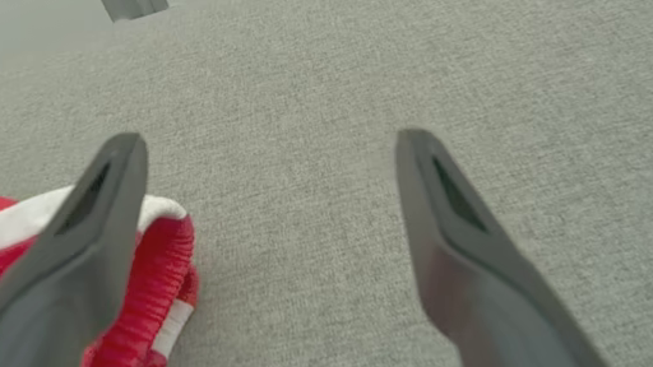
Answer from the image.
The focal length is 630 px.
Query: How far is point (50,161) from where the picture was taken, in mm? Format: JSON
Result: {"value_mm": 291}
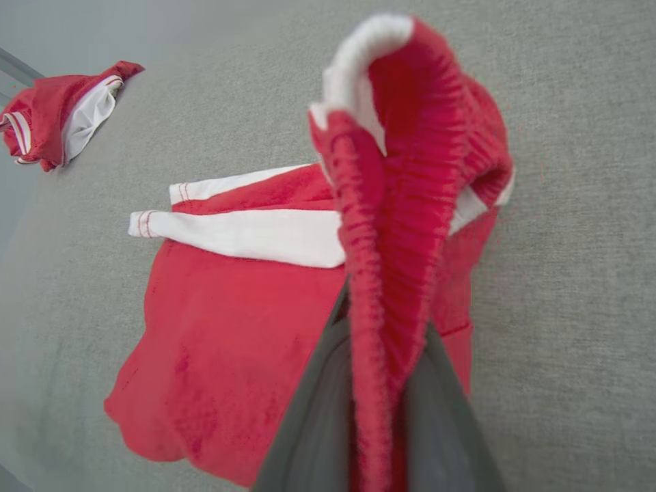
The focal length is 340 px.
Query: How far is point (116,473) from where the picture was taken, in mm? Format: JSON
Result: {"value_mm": 235}
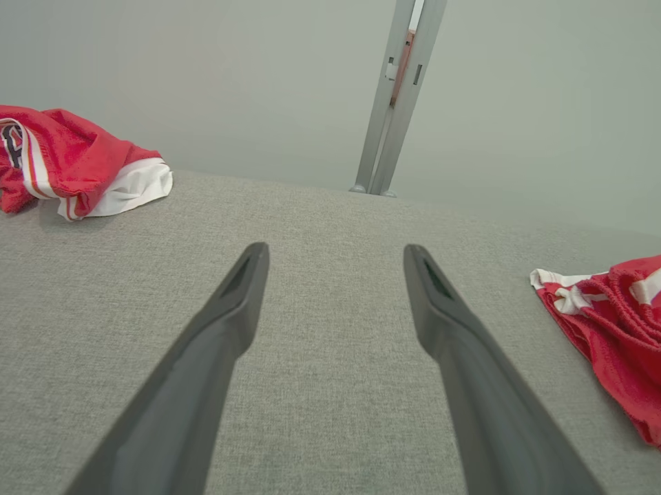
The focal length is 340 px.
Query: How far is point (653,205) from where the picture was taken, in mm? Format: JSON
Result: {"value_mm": 810}
